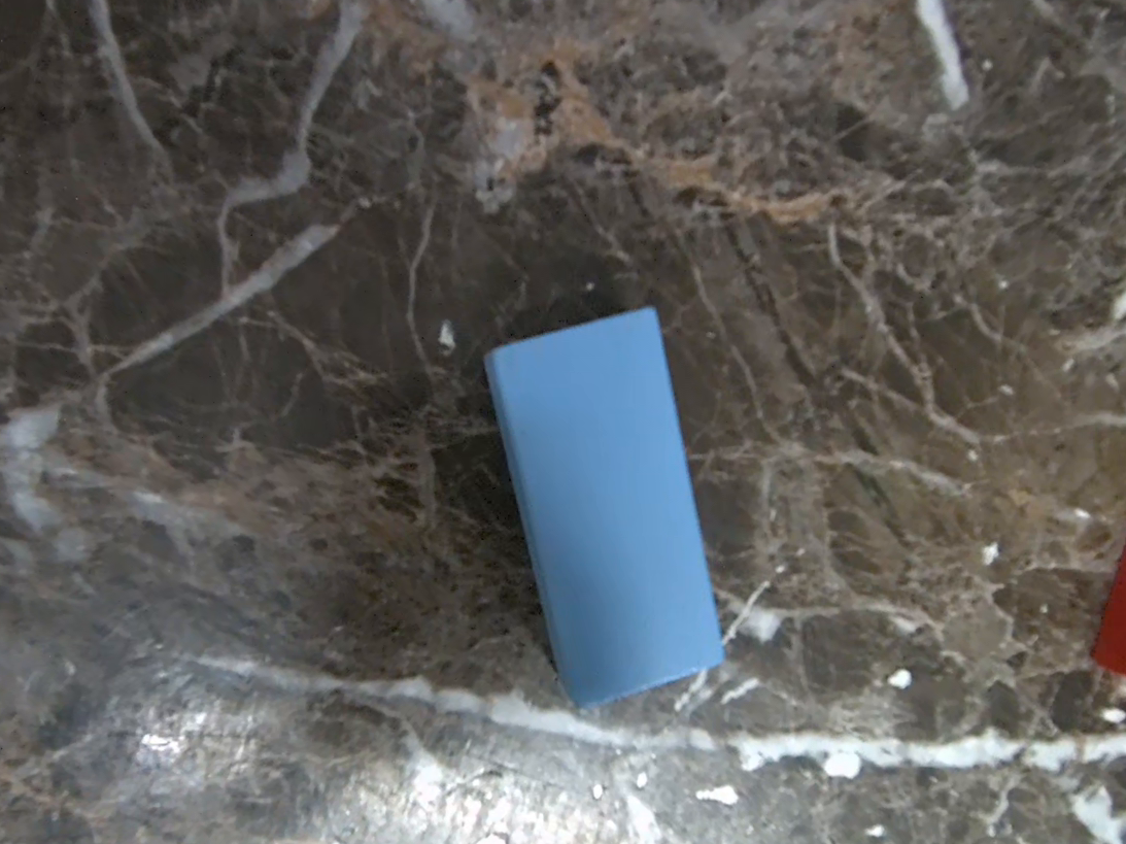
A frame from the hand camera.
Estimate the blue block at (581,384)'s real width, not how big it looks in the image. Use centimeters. 3.0 cm
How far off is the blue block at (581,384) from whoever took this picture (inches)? 4.5 in
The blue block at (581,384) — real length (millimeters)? 60 mm
